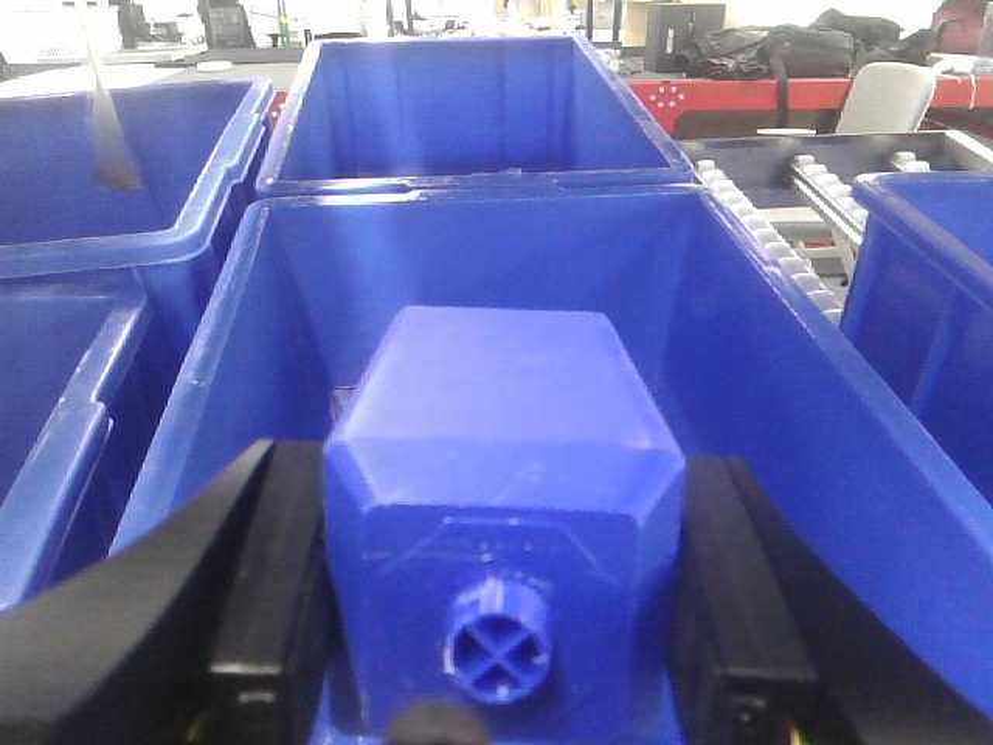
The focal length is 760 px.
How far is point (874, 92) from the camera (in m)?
2.239
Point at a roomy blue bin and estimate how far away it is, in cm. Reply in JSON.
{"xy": [753, 379], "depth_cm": 48.4}
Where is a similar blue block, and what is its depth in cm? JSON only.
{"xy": [505, 497], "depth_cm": 7.8}
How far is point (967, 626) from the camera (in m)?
0.303
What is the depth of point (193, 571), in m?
0.077
